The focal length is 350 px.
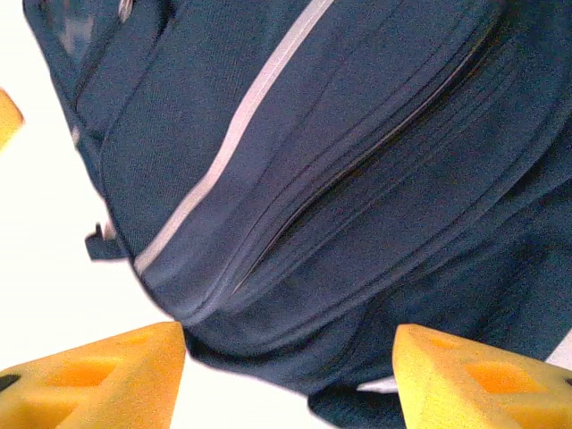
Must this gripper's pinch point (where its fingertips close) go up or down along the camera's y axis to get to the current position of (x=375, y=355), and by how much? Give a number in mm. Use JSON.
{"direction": "down", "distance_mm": 40}

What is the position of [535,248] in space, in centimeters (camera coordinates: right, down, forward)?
(11.0, 1.5, 15.2)

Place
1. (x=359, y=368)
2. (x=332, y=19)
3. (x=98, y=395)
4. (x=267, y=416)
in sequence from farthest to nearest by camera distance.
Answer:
(x=267, y=416)
(x=359, y=368)
(x=332, y=19)
(x=98, y=395)

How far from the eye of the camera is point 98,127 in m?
0.244

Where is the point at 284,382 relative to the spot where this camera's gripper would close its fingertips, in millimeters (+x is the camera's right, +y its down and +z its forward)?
(-1, 62, 106)

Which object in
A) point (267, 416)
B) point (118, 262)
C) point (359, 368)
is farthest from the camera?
point (118, 262)

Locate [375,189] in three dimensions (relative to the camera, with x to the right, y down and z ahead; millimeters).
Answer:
(39, -11, 150)

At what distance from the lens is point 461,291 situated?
0.542 ft

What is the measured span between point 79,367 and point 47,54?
318 mm

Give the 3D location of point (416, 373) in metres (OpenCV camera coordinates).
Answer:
(0.030, 0.036, 0.079)

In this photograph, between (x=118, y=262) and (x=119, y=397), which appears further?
(x=118, y=262)

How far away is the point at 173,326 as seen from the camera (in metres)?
0.088

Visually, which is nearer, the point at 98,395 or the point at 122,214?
the point at 98,395

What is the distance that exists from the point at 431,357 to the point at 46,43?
0.365 m

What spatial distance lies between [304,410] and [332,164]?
194mm

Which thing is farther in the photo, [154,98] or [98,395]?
[154,98]

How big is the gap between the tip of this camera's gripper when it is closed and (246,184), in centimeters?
9.2

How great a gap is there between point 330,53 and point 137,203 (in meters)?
0.145

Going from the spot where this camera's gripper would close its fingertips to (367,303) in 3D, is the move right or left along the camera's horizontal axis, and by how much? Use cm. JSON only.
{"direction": "right", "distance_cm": 4.0}

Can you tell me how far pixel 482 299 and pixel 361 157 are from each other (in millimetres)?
89

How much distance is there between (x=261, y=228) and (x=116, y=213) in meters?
0.116

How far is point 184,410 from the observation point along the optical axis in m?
0.317

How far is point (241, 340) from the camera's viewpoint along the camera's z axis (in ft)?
0.659

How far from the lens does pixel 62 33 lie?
281 millimetres

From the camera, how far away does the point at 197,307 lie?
0.199 meters

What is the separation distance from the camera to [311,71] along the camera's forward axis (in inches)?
5.89

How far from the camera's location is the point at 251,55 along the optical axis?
0.169 m
